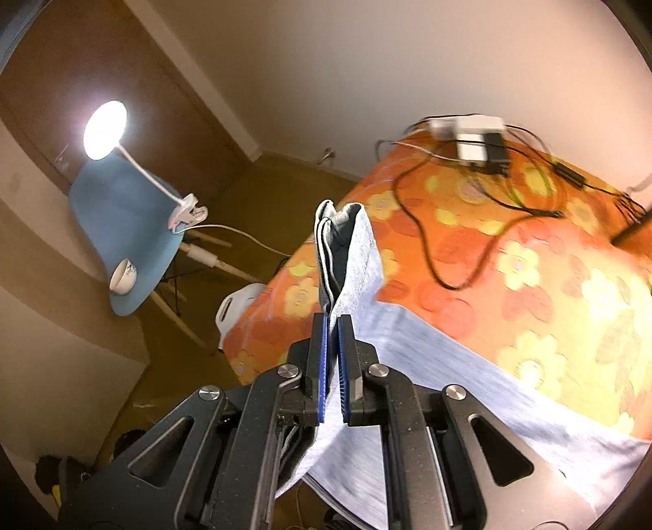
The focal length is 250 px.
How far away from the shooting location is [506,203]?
0.309 meters

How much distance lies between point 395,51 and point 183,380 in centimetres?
127.4

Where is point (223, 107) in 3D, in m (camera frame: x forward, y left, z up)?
(1.115, 0.555, 0.830)

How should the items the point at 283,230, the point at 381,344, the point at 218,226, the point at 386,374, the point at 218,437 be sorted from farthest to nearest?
the point at 218,226 → the point at 283,230 → the point at 381,344 → the point at 386,374 → the point at 218,437

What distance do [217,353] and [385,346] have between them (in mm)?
798

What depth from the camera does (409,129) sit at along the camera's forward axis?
20.19 inches

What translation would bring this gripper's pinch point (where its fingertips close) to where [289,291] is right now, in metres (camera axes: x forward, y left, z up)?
(0.284, 0.062, -0.014)

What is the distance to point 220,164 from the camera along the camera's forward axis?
1.318 metres

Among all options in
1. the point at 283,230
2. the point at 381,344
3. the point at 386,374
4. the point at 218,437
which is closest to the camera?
the point at 218,437

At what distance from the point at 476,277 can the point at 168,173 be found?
55.57 inches

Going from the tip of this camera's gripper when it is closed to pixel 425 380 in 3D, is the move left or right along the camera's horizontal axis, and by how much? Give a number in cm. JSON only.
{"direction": "right", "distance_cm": 10.2}

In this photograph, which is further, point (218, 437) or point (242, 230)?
point (242, 230)

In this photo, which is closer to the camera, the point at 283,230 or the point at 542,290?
the point at 542,290

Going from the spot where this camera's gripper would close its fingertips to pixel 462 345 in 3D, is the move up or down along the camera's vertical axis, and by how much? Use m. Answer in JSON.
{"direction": "down", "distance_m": 0.055}

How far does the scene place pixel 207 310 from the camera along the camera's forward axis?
0.980 metres

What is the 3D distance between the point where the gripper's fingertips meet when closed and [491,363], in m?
0.205

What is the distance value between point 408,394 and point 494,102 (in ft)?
1.614

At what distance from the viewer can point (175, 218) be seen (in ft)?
1.762

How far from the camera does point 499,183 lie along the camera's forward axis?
331 millimetres

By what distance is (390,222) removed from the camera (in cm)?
39.1

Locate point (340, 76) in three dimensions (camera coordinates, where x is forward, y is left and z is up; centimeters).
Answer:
(51.7, -3.6, 46.5)

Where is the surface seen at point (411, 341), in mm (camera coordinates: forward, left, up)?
(262, -95, -90)

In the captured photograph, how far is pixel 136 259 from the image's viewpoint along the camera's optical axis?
2.032ft

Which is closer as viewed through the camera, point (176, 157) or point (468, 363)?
point (468, 363)

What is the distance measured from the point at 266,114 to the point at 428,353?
3.604 ft

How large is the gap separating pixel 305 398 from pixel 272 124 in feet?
3.844

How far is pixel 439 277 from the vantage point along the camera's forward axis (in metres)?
0.310
